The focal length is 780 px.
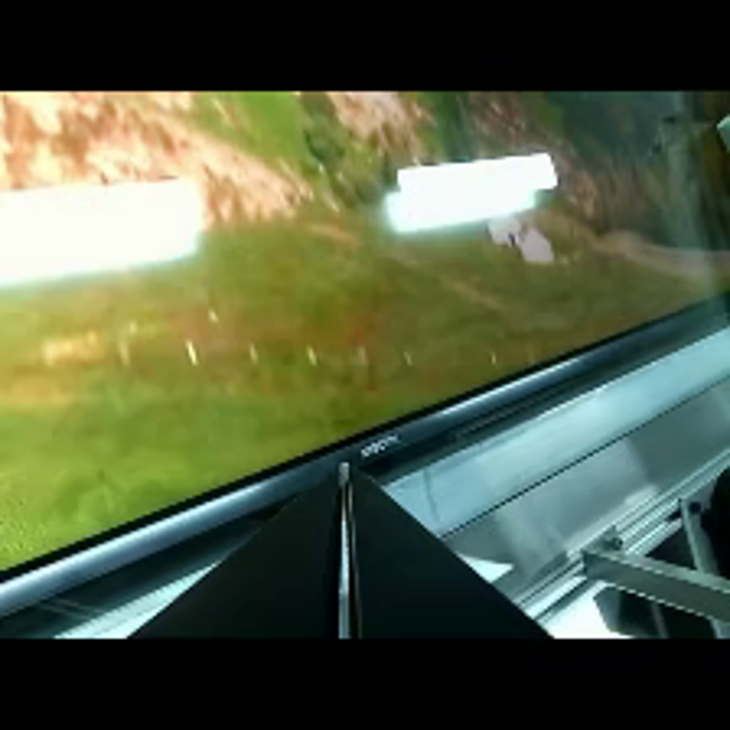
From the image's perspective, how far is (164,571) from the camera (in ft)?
1.103

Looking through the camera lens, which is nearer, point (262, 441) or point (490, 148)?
point (262, 441)

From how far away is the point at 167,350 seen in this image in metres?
0.352

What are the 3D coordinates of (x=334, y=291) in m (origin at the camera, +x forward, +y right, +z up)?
(0.419, -0.003, 0.046)

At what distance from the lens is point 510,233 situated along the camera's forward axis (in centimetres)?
52.6

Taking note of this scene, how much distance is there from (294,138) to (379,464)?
0.180 metres

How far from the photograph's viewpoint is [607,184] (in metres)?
0.608

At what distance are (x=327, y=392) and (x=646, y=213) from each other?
1.236 feet

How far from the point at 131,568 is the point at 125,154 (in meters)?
0.182

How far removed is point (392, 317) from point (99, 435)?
0.186 meters

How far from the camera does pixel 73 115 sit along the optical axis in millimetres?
338

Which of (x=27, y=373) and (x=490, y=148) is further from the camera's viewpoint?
(x=490, y=148)

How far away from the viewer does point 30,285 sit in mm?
316

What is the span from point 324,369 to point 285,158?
112mm

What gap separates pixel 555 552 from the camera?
0.494 m

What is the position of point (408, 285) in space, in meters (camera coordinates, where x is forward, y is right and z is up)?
(0.458, 0.040, 0.054)

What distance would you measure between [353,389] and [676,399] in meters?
0.322

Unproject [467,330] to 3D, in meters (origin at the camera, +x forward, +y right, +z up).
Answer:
(0.489, 0.079, 0.029)

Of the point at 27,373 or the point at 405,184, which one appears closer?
the point at 27,373

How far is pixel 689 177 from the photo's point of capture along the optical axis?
0.693 m

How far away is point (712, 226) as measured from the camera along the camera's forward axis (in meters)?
0.714
